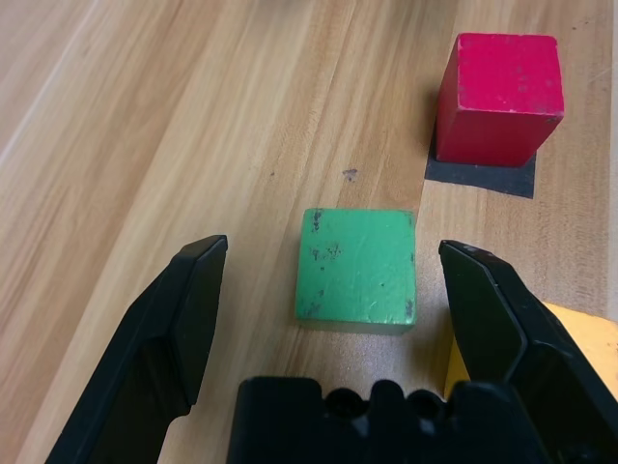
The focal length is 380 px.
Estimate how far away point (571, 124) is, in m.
0.182
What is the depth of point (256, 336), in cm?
16.4
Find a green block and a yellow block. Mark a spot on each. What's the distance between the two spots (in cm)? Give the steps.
Green block: at (358, 266), depth ~ 13.0 cm
Yellow block: at (590, 339), depth ~ 11.5 cm
Gap in the image plane ~ 7.2 cm
Depth gap = 13.0 - 11.5 = 1.5 cm
Distance = sqrt(gap in the image plane**2 + depth gap**2) = sqrt(7.2**2 + 1.5**2) = 7.4 cm
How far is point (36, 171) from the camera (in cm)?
20.9
